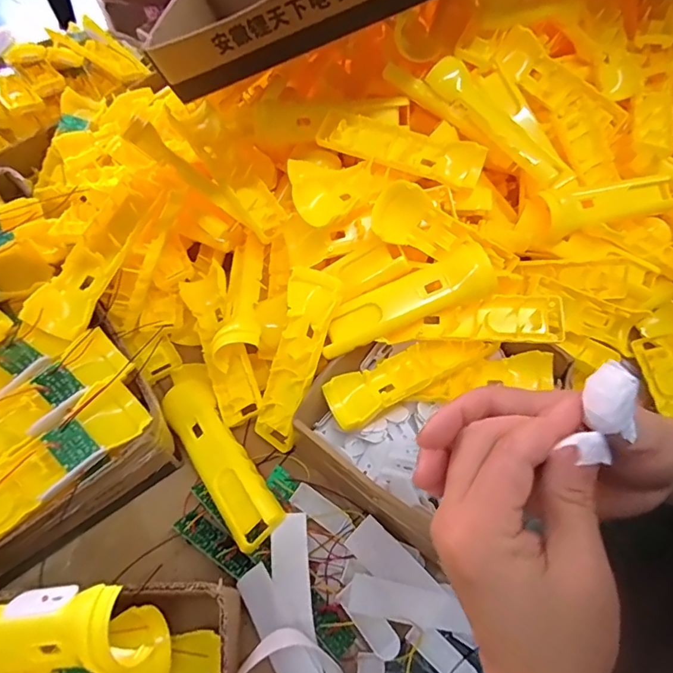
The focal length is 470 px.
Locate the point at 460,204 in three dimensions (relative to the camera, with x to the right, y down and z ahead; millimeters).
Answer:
(120, -128, 438)

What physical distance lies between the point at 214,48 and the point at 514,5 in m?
0.320

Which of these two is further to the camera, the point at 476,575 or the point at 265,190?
the point at 265,190

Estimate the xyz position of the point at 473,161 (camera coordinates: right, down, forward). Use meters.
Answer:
(0.134, -0.170, 0.438)

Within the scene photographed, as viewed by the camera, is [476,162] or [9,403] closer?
[9,403]

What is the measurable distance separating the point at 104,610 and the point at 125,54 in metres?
0.761

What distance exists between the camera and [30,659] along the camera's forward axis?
30.0 cm

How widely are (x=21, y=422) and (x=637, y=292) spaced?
571 mm

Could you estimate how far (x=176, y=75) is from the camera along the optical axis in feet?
1.599

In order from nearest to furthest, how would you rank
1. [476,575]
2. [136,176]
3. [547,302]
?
[476,575]
[547,302]
[136,176]

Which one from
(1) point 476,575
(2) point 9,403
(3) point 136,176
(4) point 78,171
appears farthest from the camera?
(4) point 78,171

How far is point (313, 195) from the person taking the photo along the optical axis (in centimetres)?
41.9

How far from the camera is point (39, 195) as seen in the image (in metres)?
0.549

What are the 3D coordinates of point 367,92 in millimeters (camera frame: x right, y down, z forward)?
(37, -290, 537)

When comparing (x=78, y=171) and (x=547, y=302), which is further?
(x=78, y=171)

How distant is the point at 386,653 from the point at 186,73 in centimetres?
55.8

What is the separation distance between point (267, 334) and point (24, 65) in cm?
53.8

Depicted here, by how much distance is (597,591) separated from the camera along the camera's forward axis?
16.9cm

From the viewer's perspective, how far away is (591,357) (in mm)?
459

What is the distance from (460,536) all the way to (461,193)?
13.29 inches

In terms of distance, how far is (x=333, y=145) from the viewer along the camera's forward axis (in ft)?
1.502

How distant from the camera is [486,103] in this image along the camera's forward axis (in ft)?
1.463

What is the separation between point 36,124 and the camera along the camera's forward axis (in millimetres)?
651
